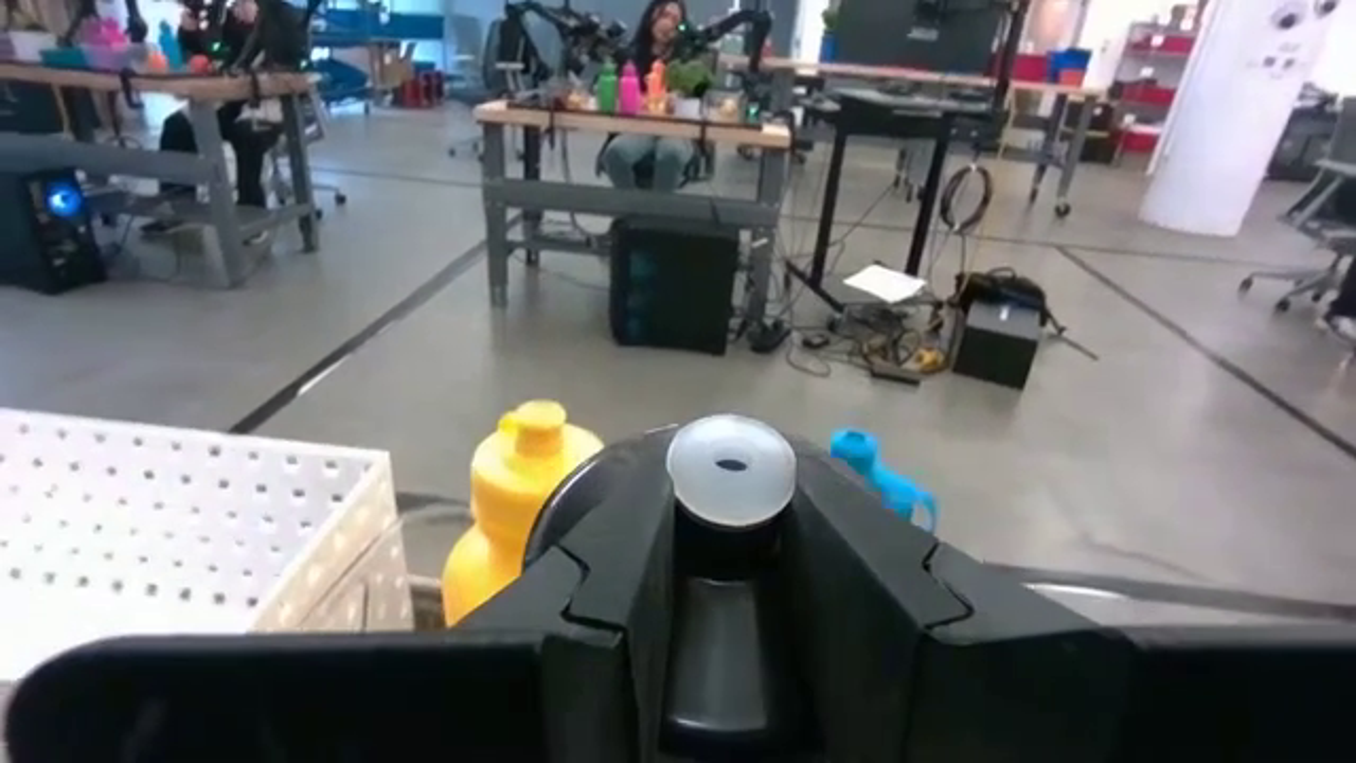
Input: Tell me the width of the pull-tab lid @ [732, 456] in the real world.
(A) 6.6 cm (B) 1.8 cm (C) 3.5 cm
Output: (B) 1.8 cm
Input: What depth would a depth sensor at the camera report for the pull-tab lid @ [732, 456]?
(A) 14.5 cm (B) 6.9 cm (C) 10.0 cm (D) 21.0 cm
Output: (C) 10.0 cm
